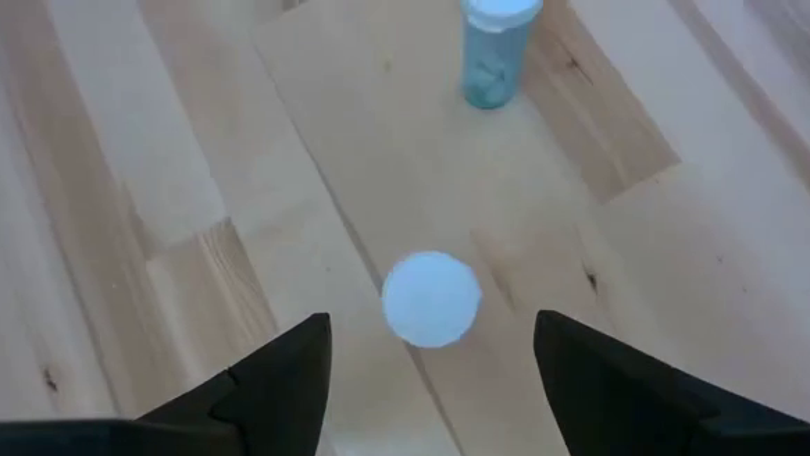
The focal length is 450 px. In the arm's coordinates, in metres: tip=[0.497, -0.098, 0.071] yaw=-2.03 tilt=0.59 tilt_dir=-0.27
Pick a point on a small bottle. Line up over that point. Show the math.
Small bottle: at (481, 71)
Spot straight below the gripper: (435, 335)
Gap right in the picture ≈ 0.019 m
Gap up in the picture ≈ 0.103 m
Picture right, in the arm's axes = (cos(yaw), sin(yaw)) = (cos(-2.03), sin(-2.03)) = (-0.443, -0.896)
Picture up, in the arm's axes = (-sin(yaw), cos(yaw)) = (0.896, -0.443)
Move = gap right × picture right + gap up × picture up = 0.019 × (-0.443, -0.896) + 0.103 × (0.896, -0.443) = (0.084, -0.063) m
New position = tip + move = (0.497, -0.098) + (0.084, -0.063) = (0.581, -0.161) m
Distance to move = √(0.084² + (-0.063)²) = 0.105 m
Already lined up (within 0.02 m)? 0.105 ≥ 0.02, so no
